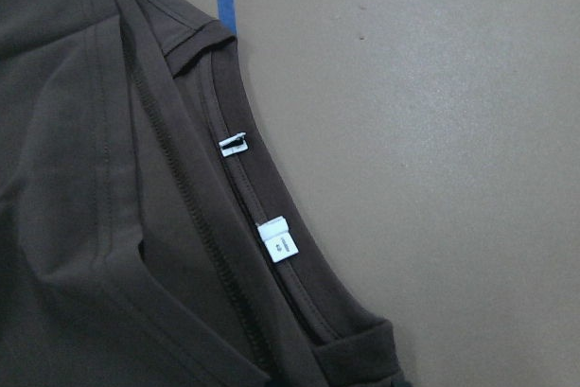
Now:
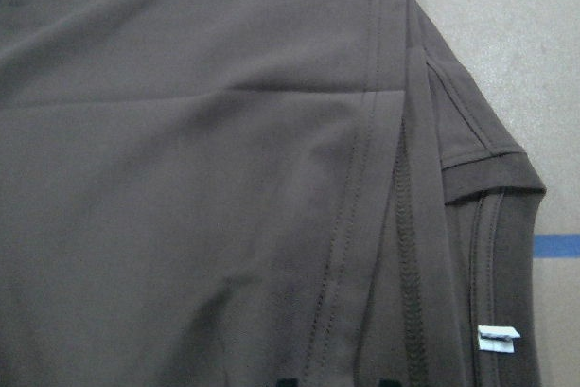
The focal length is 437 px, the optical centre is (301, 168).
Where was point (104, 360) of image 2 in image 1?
out of view
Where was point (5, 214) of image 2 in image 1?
out of view
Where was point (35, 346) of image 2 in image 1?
out of view
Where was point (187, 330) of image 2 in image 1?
out of view
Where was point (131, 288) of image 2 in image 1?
out of view
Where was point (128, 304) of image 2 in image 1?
out of view
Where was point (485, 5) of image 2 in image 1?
out of view
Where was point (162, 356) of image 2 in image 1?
out of view
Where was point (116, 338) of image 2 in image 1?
out of view
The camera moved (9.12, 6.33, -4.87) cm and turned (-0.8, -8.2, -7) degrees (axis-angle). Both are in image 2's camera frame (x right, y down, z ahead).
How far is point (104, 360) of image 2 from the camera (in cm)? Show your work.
Same point in image 1: out of view, so can't triangulate
Estimated depth ≈ 19.8 cm
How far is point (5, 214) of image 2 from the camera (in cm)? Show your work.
Same point in image 1: out of view, so can't triangulate
Estimated depth ≈ 24.2 cm
